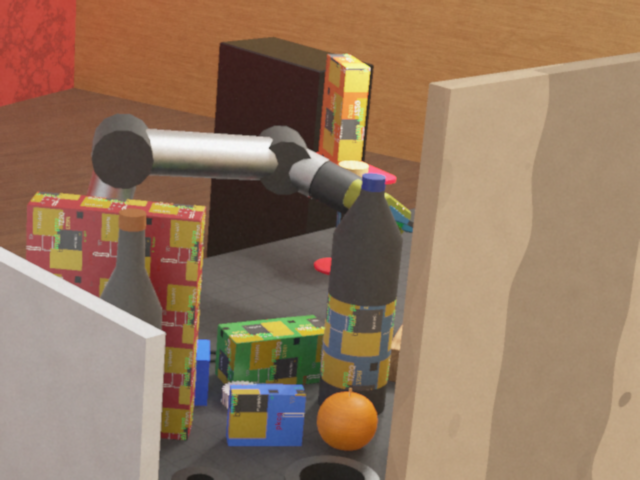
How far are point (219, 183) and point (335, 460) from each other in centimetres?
261.5

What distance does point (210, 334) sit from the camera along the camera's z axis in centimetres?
199.1

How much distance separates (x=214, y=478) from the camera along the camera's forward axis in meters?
1.56

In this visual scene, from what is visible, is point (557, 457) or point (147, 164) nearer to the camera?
point (557, 457)

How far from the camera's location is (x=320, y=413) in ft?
5.50

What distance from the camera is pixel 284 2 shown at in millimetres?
5638

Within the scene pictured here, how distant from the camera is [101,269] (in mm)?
1609

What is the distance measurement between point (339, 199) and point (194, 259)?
1.457 ft

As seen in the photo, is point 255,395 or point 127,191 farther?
point 127,191

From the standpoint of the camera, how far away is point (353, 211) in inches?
67.45

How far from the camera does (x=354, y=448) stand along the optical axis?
1.67 metres

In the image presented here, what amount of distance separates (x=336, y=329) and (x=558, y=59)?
361.5cm

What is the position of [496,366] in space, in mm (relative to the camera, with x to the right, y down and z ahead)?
(141, 101, 1106)

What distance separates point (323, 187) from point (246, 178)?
0.371ft

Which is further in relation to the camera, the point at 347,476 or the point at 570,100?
the point at 347,476

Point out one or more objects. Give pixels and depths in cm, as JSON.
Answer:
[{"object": "box", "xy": [270, 351], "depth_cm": 181.5}]

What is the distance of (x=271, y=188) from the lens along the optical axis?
6.683ft

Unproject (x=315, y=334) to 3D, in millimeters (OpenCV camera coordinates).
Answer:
(-6, 125, 1837)
